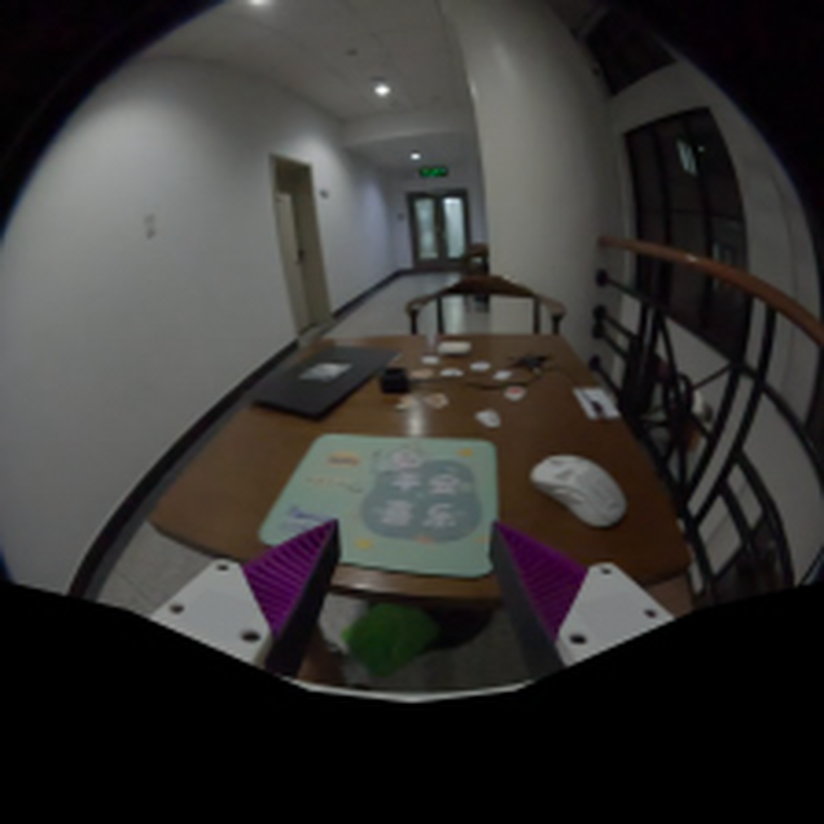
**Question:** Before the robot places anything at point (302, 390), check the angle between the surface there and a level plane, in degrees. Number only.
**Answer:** 1

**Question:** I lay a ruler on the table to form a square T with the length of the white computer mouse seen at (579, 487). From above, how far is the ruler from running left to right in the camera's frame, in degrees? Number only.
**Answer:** 34

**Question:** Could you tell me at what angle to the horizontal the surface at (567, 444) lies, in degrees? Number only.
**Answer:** 0

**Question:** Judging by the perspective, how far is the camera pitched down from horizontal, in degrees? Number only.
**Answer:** 31

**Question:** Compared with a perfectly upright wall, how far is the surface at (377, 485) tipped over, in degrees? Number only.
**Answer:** 89

